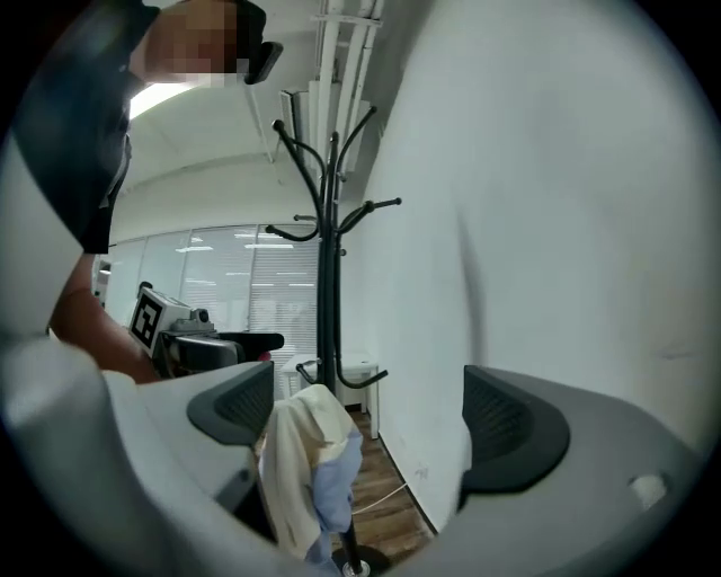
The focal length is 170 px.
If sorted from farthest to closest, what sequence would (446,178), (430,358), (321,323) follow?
(430,358), (446,178), (321,323)

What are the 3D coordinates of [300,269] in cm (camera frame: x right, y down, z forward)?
(-78.2, -17.7, 201.0)

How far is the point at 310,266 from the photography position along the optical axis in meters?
2.042

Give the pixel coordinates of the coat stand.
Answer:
(328, 281)

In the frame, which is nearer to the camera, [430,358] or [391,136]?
[430,358]

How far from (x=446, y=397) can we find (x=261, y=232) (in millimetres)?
2424

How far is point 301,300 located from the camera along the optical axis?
6.422ft

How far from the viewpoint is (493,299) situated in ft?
1.252

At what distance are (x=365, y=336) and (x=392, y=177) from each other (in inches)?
61.85

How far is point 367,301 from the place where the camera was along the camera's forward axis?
5.824ft

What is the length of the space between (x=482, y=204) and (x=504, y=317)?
0.315 metres

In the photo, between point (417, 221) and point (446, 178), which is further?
point (417, 221)

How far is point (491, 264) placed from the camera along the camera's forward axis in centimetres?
39.0

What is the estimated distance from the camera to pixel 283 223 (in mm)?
2029

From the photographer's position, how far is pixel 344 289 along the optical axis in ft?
6.675

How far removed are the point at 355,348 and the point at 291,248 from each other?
146.1cm

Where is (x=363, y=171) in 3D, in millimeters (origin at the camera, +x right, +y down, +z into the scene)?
(-7, -1644, 2220)

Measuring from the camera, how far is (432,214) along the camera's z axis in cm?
65.7

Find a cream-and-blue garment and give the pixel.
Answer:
(297,451)
